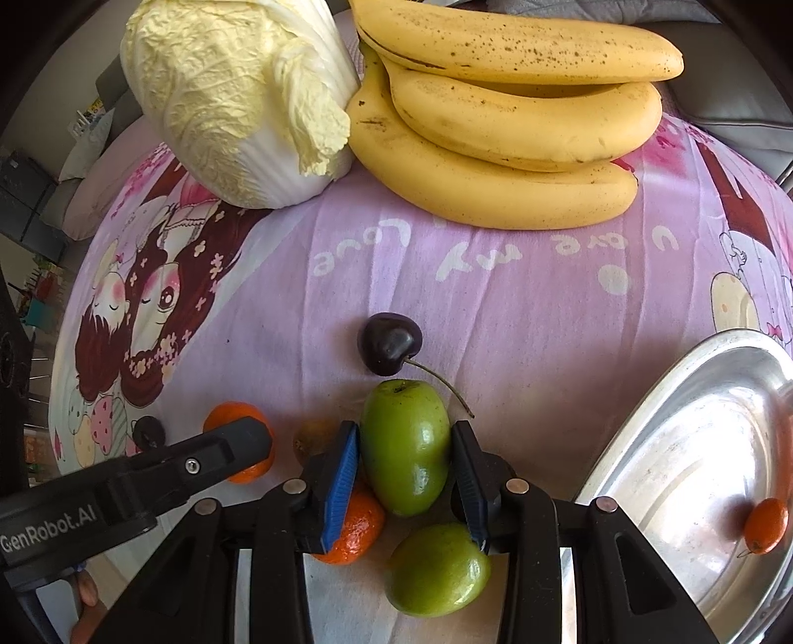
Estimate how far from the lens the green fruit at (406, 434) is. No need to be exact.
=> 4 inches.
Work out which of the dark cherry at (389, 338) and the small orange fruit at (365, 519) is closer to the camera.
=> The small orange fruit.
